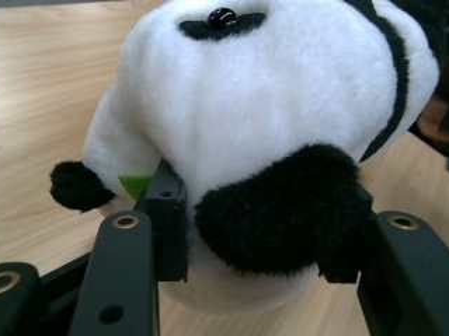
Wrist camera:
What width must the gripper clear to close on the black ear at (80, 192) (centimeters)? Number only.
2.4
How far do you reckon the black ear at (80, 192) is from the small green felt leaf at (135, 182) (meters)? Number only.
0.022
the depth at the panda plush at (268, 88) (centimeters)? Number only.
9.4
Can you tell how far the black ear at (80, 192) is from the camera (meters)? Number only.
0.121
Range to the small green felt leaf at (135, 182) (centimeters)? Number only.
12.3
